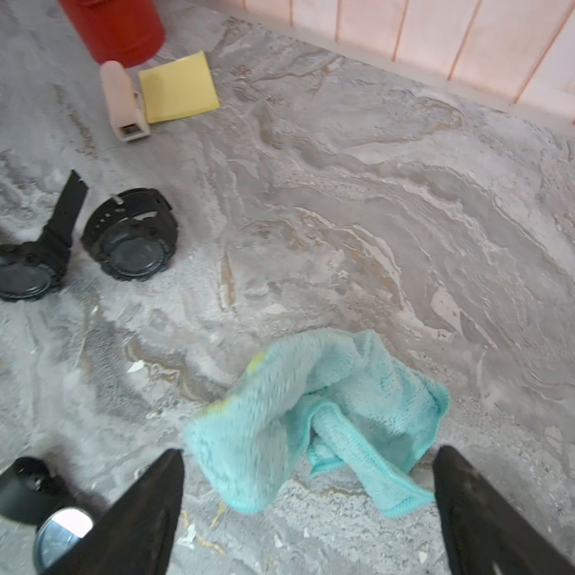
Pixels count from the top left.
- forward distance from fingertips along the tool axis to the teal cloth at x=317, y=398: 3.7 inches
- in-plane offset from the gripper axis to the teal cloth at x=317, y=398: left by 0.1 inches / down by 2.7 inches
